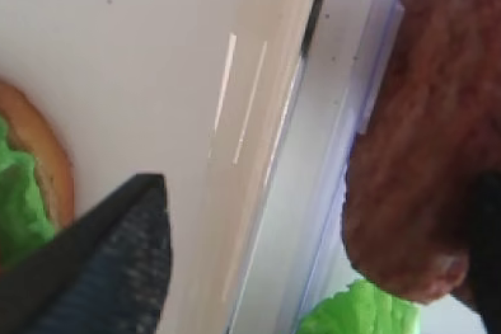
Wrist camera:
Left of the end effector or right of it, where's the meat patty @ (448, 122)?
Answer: right
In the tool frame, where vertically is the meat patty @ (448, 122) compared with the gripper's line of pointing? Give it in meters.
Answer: up by 0.017
